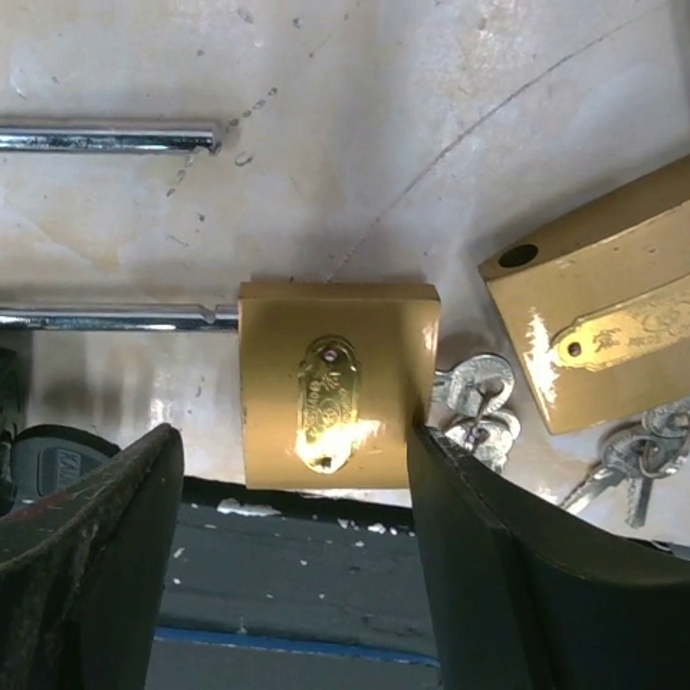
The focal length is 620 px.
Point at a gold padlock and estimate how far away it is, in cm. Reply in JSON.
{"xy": [338, 341], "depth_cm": 13.7}
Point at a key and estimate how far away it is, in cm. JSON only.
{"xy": [58, 453], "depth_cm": 14.8}
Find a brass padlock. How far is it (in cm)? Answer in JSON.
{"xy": [656, 291], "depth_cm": 13.1}
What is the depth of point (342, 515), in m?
0.19
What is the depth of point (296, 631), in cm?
21.6
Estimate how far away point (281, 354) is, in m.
0.14
